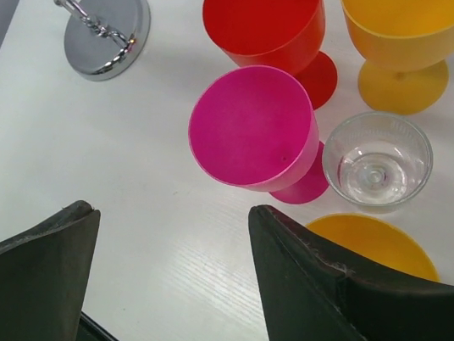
Based on the photo, which is farther from the gripper's fingertips: the red cup @ [264, 16] or the yellow goblet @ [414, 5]? Answer in JSON.
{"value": "yellow goblet"}
For the pink cup @ [257, 147] to reach the yellow goblet, which vertical direction in the image does it need to move? Answer in JSON.
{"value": "up"}
Does the claw lie to the right of the pink cup @ [257, 147] here? Answer in JSON.
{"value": false}
